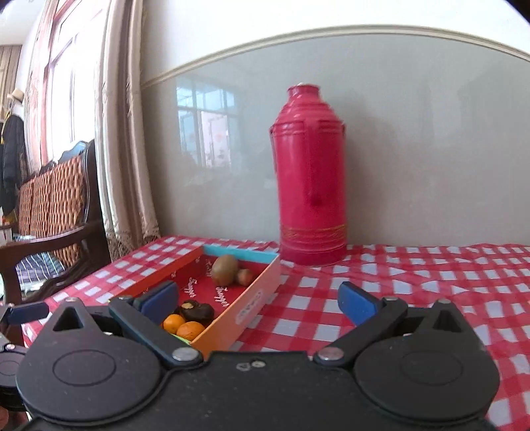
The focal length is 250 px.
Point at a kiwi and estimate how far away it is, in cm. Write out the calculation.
Position in the image: (225, 265)
Endpoints: (224, 255), (224, 286)
Size in the image = 286 − 255 = 31 px
Real size ≈ 5.4 cm
Depth = focal length × real size / size in the image = 250 × 5.4 / 31 = 43.5 cm
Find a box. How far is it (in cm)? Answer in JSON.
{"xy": [236, 304], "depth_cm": 28.4}
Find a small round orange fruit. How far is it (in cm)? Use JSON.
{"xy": [190, 330], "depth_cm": 25.7}
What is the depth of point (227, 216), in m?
0.713
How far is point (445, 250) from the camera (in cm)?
44.6
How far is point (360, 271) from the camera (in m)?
0.422
